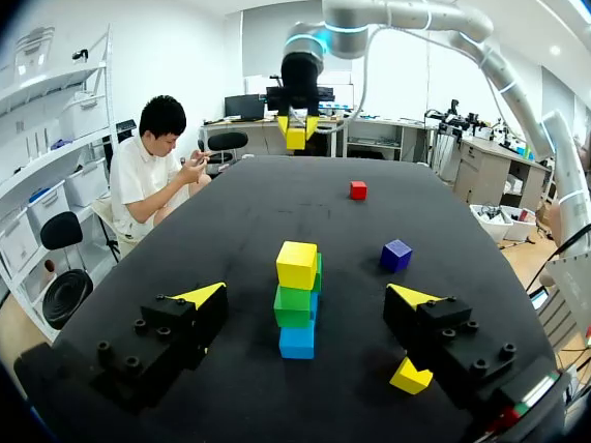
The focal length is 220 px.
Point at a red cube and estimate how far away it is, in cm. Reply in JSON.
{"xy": [358, 187], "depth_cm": 46.4}
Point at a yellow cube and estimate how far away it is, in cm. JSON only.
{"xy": [298, 257], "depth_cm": 18.4}
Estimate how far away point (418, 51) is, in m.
2.135
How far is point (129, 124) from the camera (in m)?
1.338
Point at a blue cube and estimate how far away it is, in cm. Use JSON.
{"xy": [296, 342], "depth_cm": 16.6}
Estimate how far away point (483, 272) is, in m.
0.247
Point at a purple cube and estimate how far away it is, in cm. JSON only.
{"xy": [394, 259], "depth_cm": 26.8}
